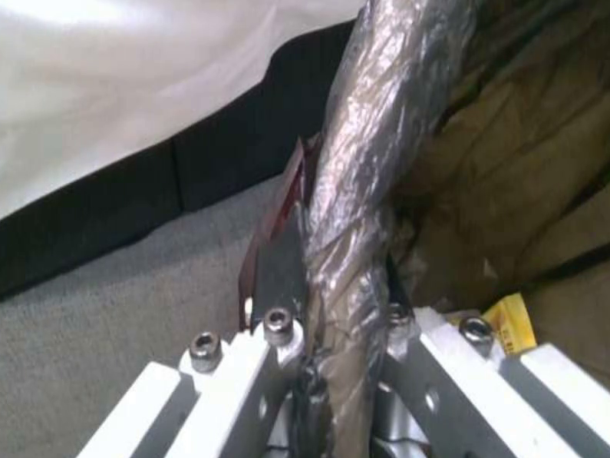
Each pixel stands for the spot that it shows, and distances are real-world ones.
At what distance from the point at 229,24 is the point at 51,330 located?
0.706ft

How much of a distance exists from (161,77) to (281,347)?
0.113m

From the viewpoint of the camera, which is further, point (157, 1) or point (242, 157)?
point (242, 157)

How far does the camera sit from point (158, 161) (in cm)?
25.7

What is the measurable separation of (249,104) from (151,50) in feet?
0.413

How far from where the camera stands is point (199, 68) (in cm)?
16.9

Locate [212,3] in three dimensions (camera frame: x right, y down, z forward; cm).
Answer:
(-4.1, -7.4, 15.9)

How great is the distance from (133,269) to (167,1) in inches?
6.78

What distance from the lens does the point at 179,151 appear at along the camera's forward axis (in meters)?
0.263

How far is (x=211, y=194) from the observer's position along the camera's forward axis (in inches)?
11.61

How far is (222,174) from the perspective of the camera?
0.291 meters

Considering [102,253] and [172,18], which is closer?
[172,18]

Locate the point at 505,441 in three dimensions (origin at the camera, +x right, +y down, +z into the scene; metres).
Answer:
(0.036, 0.028, 0.069)

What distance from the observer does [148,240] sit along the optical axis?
0.277 metres

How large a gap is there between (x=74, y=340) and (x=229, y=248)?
0.416 ft

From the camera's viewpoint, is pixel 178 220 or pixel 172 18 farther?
pixel 178 220

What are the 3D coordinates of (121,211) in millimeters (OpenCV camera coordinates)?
(-129, -9, 255)

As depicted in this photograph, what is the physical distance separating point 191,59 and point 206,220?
0.147 metres

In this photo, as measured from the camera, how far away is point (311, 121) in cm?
30.8

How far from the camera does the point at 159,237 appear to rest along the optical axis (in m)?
0.281

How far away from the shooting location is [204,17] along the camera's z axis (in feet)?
0.521
